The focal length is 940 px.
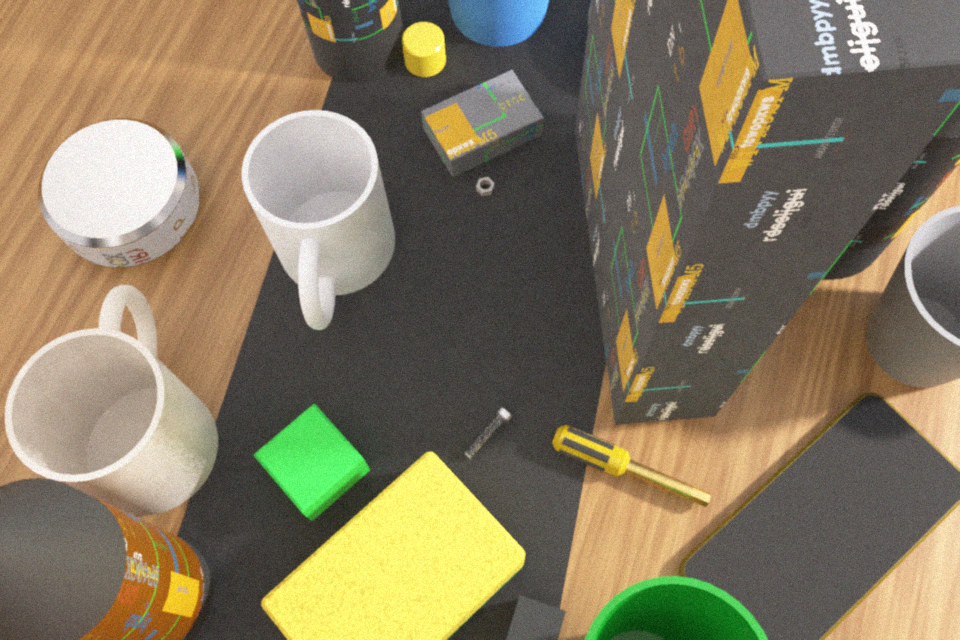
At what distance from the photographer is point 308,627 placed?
1.447 ft

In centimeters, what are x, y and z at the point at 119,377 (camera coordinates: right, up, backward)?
(-19.1, -3.0, -49.8)

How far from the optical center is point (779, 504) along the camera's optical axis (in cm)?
48.6

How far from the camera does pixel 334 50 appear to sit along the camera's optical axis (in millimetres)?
569

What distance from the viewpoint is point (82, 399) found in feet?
1.610

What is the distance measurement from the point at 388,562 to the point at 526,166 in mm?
253

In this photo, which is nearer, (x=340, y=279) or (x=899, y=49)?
(x=899, y=49)

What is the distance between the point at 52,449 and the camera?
0.465 m

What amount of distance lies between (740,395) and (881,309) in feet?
0.281

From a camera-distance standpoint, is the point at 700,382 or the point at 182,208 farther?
the point at 182,208

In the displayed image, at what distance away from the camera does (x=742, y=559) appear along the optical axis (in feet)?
1.564

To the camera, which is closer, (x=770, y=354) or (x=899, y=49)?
(x=899, y=49)

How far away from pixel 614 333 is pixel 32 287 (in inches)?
13.34

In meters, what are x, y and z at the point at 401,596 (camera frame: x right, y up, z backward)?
(-0.037, -0.131, -0.445)

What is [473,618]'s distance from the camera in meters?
0.477

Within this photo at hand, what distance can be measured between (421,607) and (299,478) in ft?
0.297

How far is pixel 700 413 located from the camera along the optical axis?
50.3 centimetres
